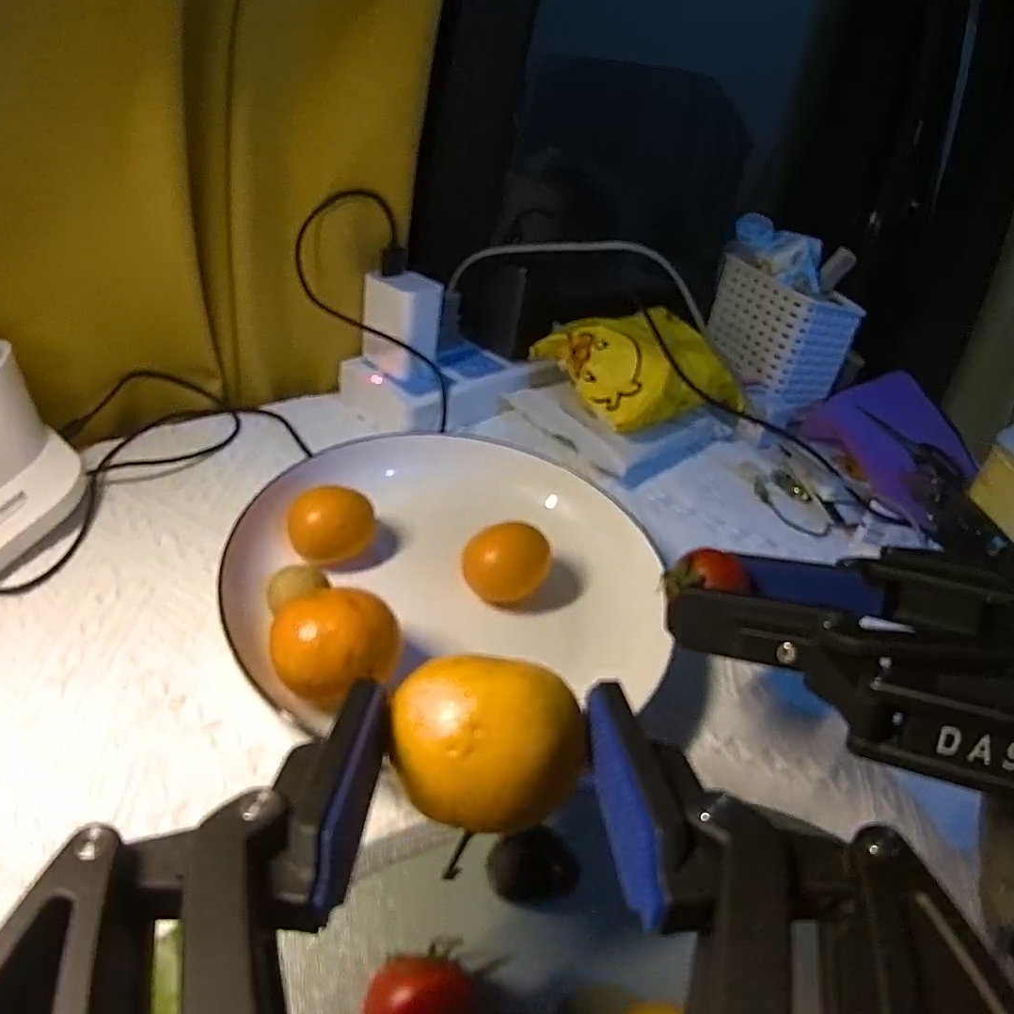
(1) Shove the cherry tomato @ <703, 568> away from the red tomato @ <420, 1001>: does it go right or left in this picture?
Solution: right
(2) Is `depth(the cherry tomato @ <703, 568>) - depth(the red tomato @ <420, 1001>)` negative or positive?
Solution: positive
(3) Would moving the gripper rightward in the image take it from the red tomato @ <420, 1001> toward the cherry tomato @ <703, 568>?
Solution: yes
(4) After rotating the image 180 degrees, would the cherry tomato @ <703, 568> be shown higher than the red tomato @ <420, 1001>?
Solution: no
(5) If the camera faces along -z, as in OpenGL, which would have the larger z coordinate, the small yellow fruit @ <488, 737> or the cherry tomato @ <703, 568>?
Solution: the small yellow fruit
